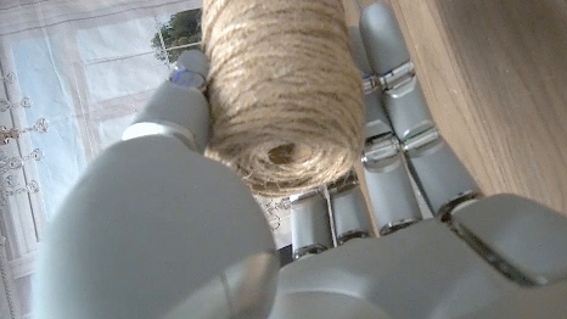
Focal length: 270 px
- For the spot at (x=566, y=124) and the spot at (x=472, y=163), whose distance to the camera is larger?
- the spot at (x=472, y=163)
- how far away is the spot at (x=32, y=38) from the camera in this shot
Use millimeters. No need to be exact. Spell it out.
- five hundred ninety-one millimetres
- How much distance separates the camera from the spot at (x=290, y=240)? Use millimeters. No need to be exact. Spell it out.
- five hundred sixty-five millimetres
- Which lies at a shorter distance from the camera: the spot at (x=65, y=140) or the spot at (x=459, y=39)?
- the spot at (x=459, y=39)
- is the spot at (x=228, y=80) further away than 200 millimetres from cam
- no
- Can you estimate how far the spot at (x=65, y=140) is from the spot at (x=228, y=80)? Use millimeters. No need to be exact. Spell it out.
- six hundred thirteen millimetres
